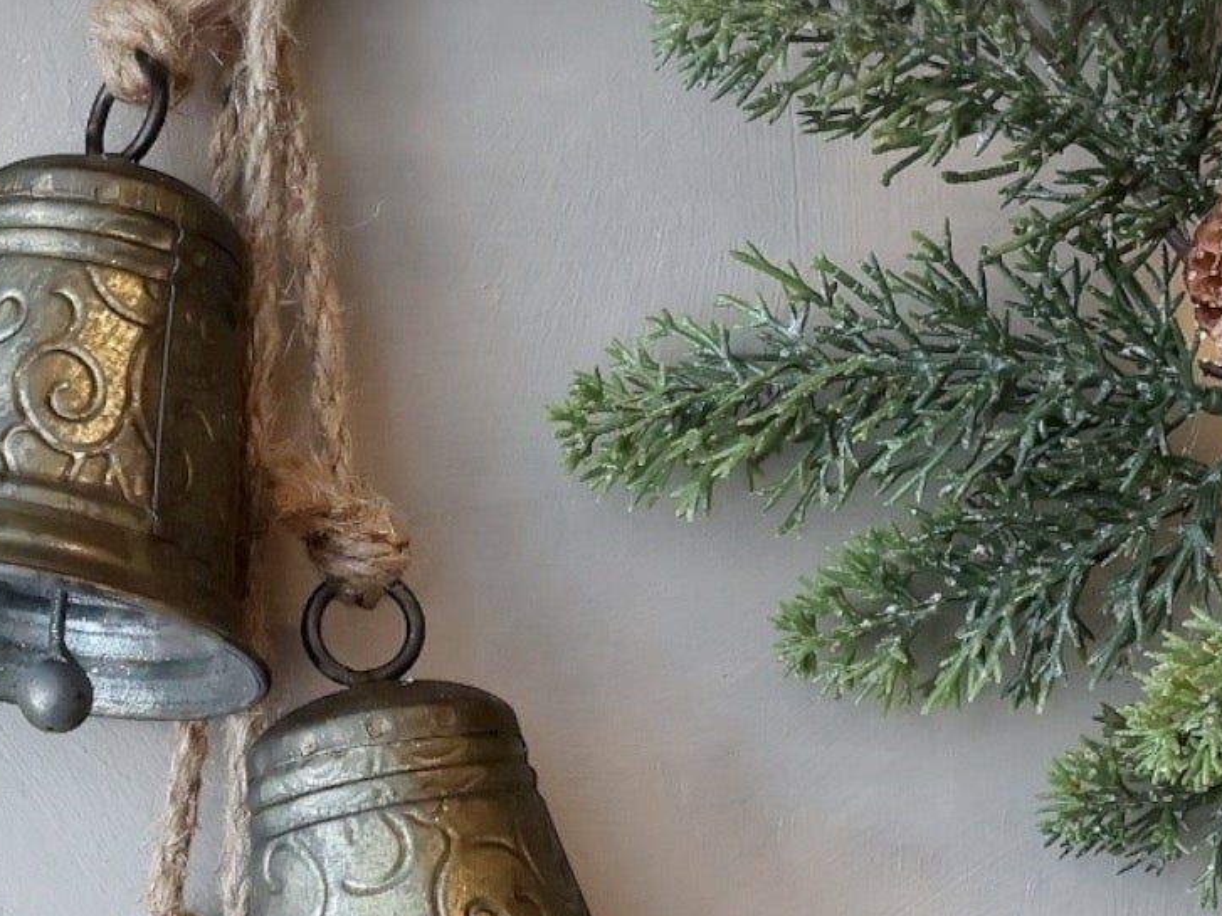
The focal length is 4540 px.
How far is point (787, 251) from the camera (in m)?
0.80
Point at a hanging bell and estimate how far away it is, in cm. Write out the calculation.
Location: (63, 454)
Edges: (9, 696), (157, 71)
Apparent span = √((157 − 9)² + (696 − 71)²) = 642 px
Actual span ≈ 10.4 cm
Depth = focal length × actual span / apparent span = 4540 × 10.4 / 642 = 73.5 cm
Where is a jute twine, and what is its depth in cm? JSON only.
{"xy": [288, 330], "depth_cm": 78.3}
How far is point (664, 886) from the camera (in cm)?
77.3
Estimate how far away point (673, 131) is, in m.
0.80
